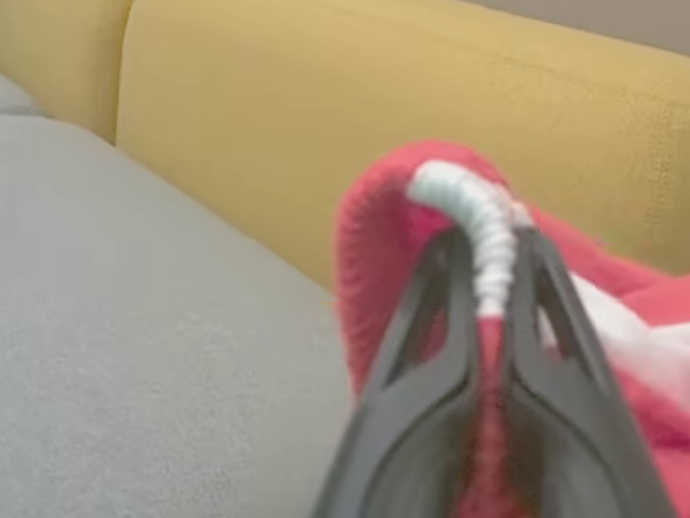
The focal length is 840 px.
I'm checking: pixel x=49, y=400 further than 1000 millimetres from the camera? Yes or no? no
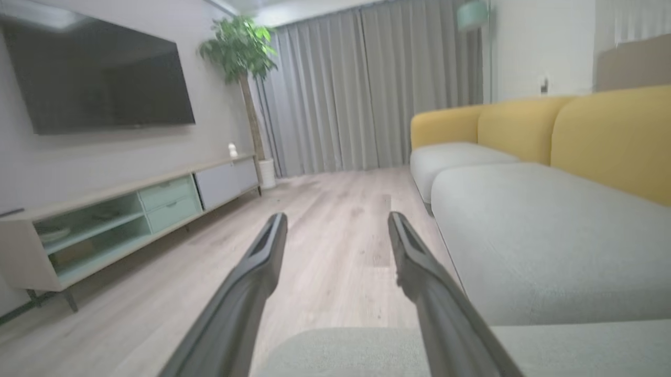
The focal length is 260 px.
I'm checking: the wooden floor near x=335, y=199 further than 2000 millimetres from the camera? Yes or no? yes
